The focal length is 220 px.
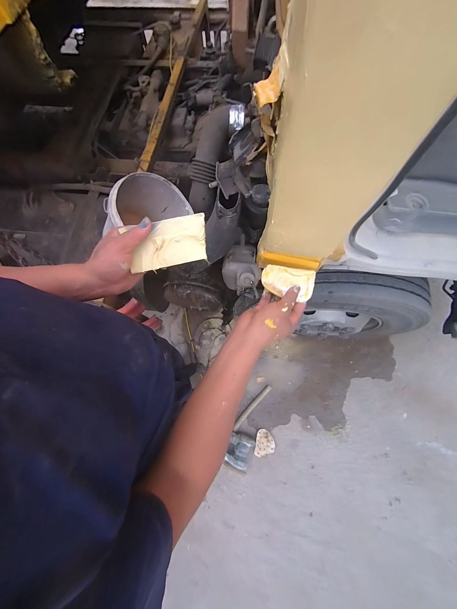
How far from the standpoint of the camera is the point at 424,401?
1332 millimetres

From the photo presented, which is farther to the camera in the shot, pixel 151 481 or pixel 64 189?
pixel 64 189

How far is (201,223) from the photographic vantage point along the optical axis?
368 mm

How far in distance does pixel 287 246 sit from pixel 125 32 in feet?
6.184

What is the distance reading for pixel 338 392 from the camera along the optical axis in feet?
4.344

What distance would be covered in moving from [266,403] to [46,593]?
1289mm

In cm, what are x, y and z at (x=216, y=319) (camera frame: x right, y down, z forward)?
(-8.3, 10.0, 148.3)

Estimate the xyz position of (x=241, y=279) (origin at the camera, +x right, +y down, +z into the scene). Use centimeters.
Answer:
(3.9, -7.7, 68.6)

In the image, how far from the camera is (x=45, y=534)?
14.9cm

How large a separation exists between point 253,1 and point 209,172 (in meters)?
0.444

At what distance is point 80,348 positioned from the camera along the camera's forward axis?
25.0 centimetres

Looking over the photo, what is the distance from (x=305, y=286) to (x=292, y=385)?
1.073 meters

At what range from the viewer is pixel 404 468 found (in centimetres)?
126.4

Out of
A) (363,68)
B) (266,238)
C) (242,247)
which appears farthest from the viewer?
(242,247)

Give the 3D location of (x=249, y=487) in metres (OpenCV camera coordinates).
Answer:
(0.114, 0.990, 1.187)

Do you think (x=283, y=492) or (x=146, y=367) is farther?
(x=283, y=492)

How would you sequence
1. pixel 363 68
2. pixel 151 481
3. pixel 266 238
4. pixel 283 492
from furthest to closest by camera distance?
pixel 283 492 → pixel 266 238 → pixel 151 481 → pixel 363 68

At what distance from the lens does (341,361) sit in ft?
4.608

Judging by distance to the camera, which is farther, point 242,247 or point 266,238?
point 242,247

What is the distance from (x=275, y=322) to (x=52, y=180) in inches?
50.99

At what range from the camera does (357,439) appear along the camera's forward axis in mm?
1262

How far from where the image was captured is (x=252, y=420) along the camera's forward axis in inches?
50.39

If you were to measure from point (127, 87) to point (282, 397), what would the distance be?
1976 millimetres
